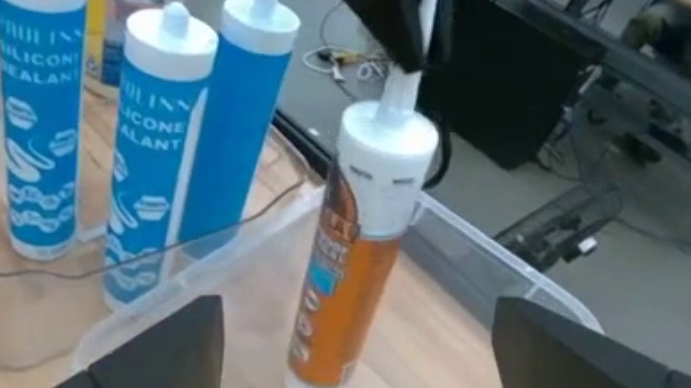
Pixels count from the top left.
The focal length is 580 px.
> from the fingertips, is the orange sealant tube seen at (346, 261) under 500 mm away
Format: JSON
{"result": true}
